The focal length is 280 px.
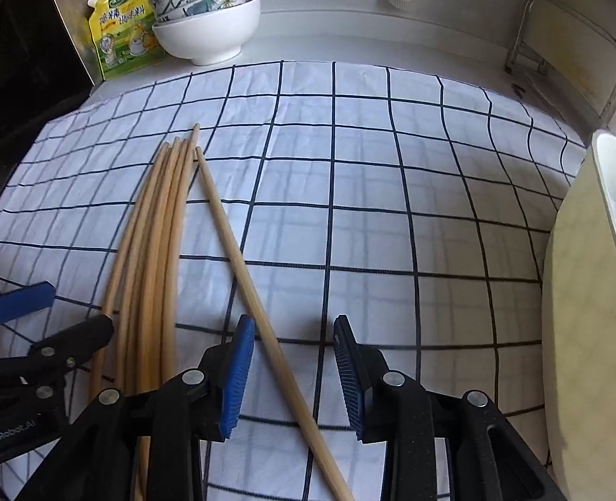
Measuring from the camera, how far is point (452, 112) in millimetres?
202

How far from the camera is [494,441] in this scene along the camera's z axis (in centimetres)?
5.0

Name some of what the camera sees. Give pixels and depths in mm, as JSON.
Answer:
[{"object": "checked cloth", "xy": [383, 222], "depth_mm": 159}]

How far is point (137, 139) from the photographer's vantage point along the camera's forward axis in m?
0.210

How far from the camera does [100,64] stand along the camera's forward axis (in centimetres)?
29.9

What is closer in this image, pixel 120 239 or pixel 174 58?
pixel 120 239

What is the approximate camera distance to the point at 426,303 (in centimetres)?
13.5

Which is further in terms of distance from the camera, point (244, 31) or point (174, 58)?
point (174, 58)

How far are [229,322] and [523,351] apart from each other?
16.4cm

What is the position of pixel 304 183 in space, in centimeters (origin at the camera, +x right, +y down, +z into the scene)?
(-0.2, -4.2, 17.4)

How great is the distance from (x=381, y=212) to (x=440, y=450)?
13.5 centimetres

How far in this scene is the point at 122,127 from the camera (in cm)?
22.1

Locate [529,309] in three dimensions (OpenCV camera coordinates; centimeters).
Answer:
(13.5, 3.4, 12.9)

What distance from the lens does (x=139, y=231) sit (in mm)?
153

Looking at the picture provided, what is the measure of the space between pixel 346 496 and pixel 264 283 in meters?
0.115

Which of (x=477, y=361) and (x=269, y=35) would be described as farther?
(x=269, y=35)

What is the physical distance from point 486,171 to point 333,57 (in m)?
0.222

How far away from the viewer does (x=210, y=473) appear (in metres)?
0.096
